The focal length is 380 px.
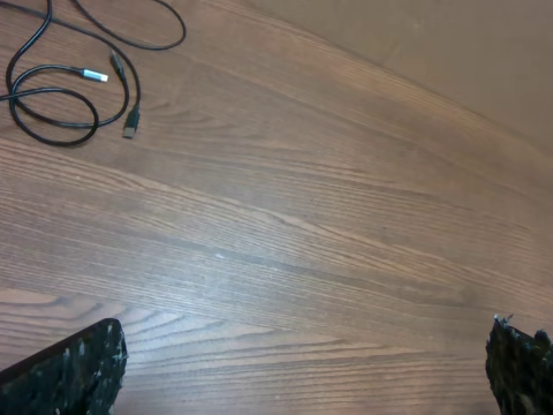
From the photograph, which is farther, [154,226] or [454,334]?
[454,334]

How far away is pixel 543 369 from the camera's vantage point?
69mm

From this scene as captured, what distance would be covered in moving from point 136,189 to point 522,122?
0.86 m

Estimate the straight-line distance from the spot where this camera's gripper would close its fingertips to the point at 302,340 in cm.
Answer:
44.2

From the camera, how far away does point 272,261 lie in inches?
20.92

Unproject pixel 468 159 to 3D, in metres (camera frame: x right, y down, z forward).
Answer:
(0.411, -0.103, 0.766)

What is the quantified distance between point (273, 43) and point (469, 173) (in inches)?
18.67

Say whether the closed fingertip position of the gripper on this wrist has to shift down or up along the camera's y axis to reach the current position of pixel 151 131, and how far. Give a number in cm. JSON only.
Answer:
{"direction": "up", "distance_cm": 13.7}

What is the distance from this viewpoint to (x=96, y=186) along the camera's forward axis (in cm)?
47.8

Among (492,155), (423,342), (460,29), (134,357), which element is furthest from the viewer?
(492,155)

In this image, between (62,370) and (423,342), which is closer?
(62,370)

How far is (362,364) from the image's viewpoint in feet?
1.74

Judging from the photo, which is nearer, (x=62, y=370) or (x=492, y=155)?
(x=62, y=370)

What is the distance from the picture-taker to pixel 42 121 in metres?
0.48

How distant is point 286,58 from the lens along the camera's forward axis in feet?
2.17

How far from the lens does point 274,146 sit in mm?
592

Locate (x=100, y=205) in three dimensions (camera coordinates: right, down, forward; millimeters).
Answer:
(-211, -2, 472)

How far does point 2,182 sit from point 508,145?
951 millimetres

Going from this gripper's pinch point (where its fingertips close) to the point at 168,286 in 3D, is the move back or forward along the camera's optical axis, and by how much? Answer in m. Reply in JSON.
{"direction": "forward", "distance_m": 0.377}

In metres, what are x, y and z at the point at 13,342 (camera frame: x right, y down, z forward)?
(-0.265, 0.137, 0.401)

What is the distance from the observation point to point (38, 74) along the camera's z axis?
49.6 centimetres

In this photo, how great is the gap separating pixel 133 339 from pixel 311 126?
41.3 centimetres

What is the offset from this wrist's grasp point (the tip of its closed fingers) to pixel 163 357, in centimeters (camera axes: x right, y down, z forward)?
(-13.8, 14.0, 35.0)

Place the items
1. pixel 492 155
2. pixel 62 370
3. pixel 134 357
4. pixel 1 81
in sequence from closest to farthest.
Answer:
pixel 62 370
pixel 134 357
pixel 1 81
pixel 492 155

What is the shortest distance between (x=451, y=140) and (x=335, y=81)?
0.937 ft

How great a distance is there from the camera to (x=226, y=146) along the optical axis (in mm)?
561

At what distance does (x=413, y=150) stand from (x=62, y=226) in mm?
589
